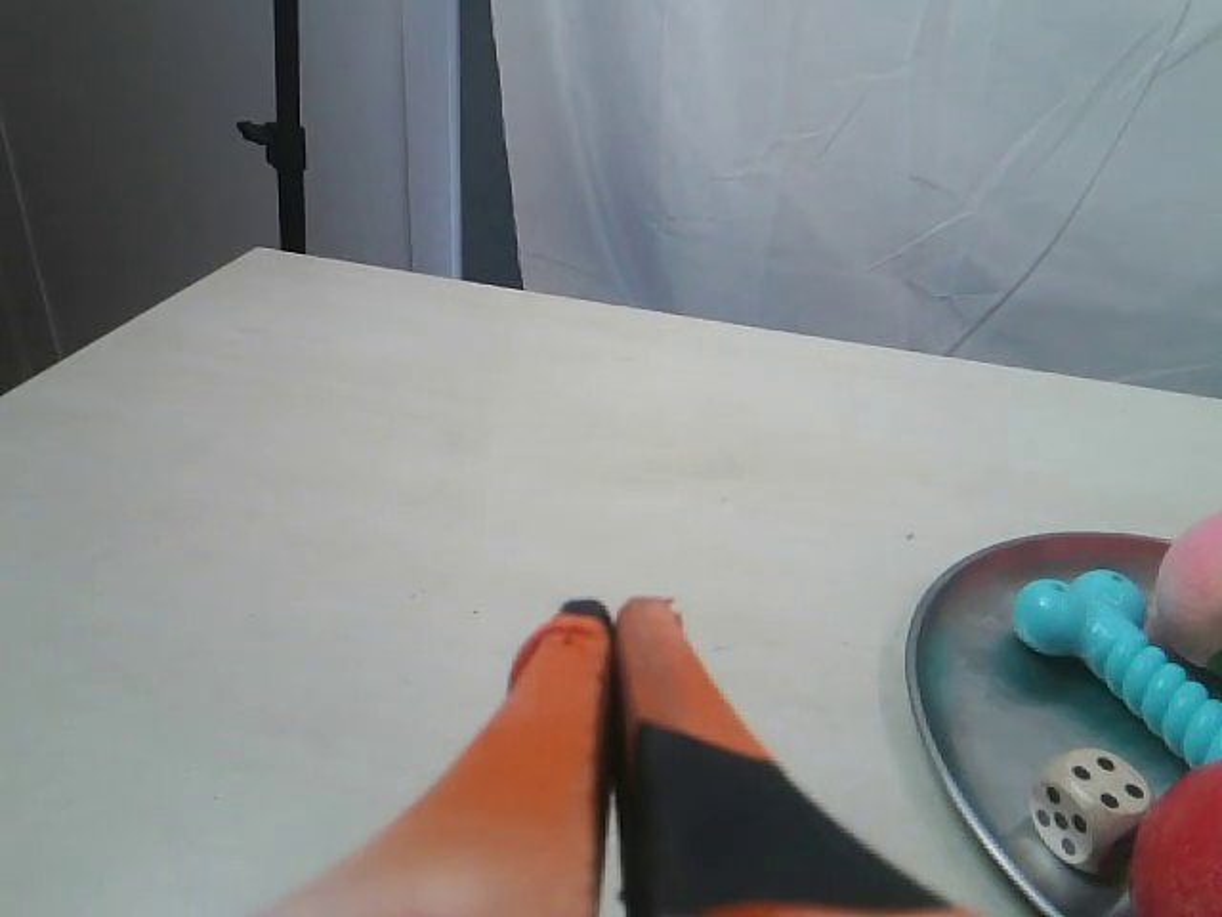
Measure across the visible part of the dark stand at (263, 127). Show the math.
Actual span ≈ 5.7 cm
Endpoints: (239, 129), (302, 126)
Span in pixels = √((302 - 239)² + (129 - 126)²) = 63 px
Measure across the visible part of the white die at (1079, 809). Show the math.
Actual span ≈ 4.0 cm
Endpoints: (1049, 849), (1120, 757)
Span in pixels = √((1120 - 1049)² + (849 - 757)²) = 116 px
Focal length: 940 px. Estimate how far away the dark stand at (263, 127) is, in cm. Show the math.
Depth = focal length × actual span / span in pixels = 940 × 5.7 / 63 = 85.0 cm
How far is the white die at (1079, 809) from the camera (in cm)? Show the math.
Depth = focal length × actual span / span in pixels = 940 × 4.0 / 116 = 32.4 cm
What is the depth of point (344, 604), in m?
0.402
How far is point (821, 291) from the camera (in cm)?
84.1
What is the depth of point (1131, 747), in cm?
36.4
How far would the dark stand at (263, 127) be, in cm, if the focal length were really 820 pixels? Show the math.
Depth = focal length × actual span / span in pixels = 820 × 5.7 / 63 = 74.2 cm
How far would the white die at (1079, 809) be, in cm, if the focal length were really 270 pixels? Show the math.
Depth = focal length × actual span / span in pixels = 270 × 4.0 / 116 = 9.3 cm
